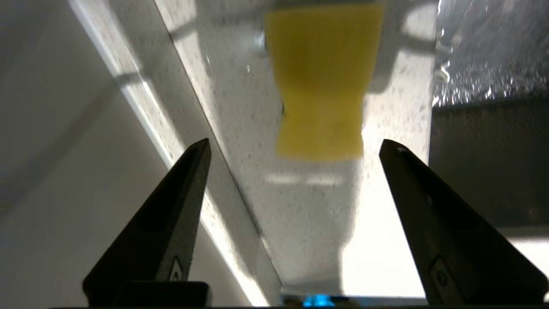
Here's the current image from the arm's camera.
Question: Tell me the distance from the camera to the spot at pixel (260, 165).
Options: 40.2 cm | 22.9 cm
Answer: 22.9 cm

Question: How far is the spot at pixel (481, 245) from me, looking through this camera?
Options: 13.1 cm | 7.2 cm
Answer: 7.2 cm

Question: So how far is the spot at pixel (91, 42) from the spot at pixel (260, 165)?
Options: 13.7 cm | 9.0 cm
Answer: 13.7 cm

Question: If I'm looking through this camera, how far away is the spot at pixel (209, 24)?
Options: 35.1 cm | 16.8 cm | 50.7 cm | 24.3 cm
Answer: 16.8 cm

